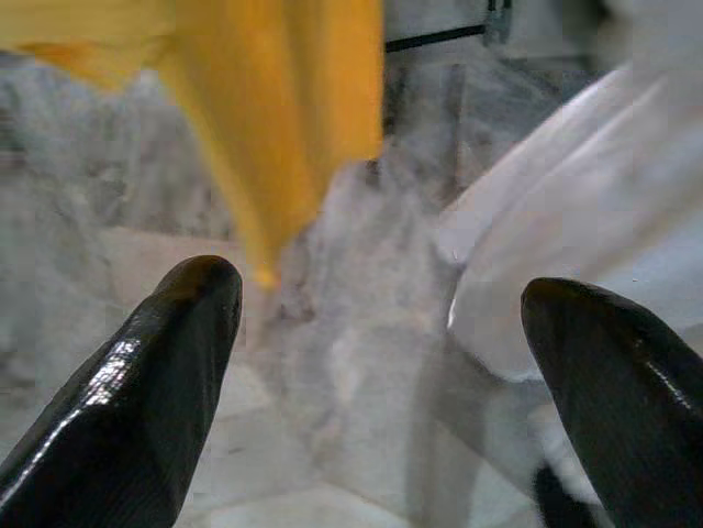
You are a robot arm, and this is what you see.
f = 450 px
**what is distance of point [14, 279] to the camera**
Somewhere near 32.0 inches.

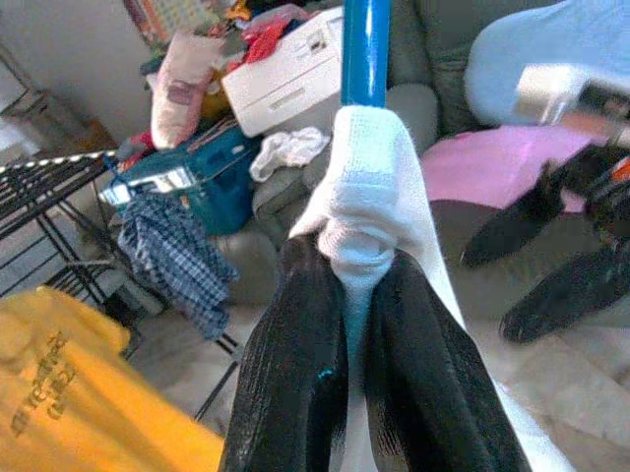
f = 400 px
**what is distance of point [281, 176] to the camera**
Somewhere near 43.1 inches.

